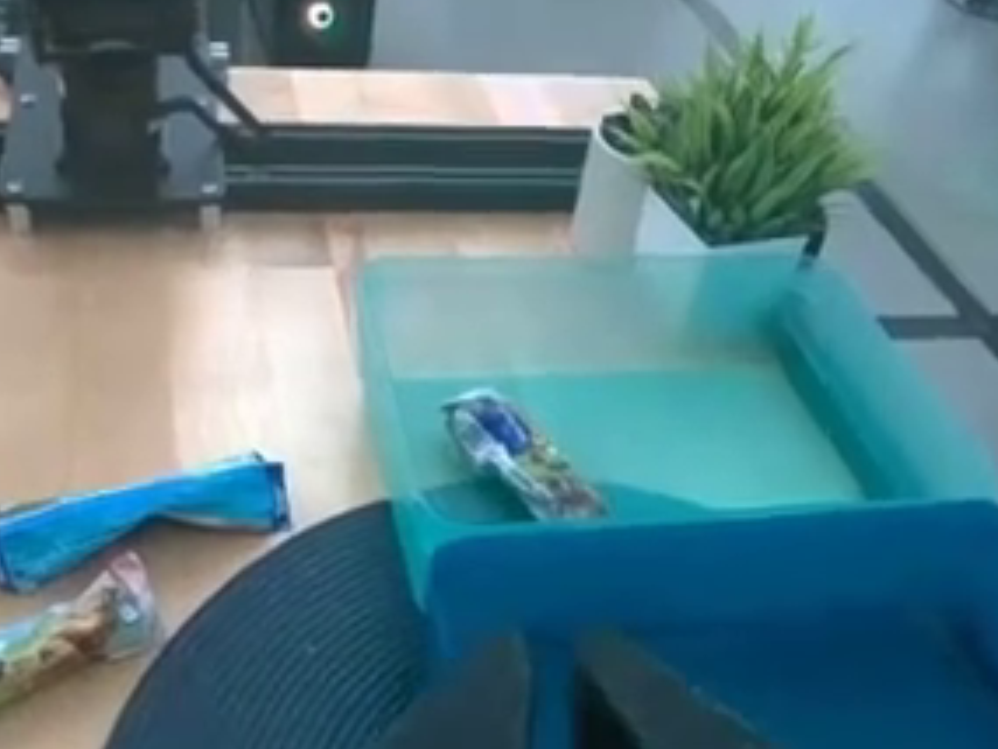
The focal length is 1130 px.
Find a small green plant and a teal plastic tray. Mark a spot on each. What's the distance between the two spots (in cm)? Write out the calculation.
Small green plant: at (740, 148), depth: about 57.9 cm
Teal plastic tray: at (709, 376), depth: about 64.3 cm
Offset across the image: about 11.1 cm
Depth offset = 64.3 - 57.9 = 6.4 cm
Straight-line distance = sqrt(offset across the image^2 + depth offset^2) = sqrt(11.1^2 + 6.4^2) = 12.8 cm
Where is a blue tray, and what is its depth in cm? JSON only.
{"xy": [891, 628], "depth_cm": 51.1}
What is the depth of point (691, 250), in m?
0.616
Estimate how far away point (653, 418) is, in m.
0.611
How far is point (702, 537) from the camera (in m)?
0.455
